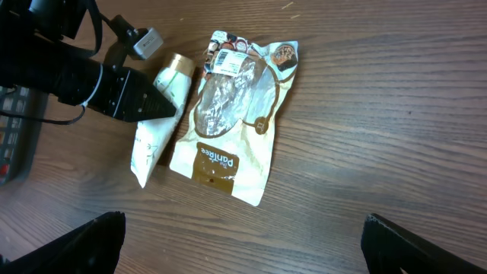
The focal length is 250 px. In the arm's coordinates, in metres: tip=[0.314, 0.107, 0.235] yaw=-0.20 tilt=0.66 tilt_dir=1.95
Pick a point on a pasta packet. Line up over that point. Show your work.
Pasta packet: pixel (222, 155)
Where the gripper would land: (315, 182)
Gap right in the picture ≈ -0.126 m
Gap up in the picture ≈ 0.035 m
Picture right, in the arm's axes = (cos(yaw), sin(yaw)) = (cos(-0.20), sin(-0.20)) = (0.980, -0.199)
Picture up, in the arm's axes = (-sin(yaw), cos(yaw)) = (0.199, 0.980)
Move = gap right × picture right + gap up × picture up = -0.126 × (0.980, -0.199) + 0.035 × (0.199, 0.980) = (-0.117, 0.059) m
New position = tip + move = (0.314, 0.107) + (-0.117, 0.059) = (0.197, 0.166) m
Length of the move = √((-0.117)² + 0.059²) = 0.131 m
Lined up to begin with (within 0.02 m)? 0.131 ≥ 0.02, so no
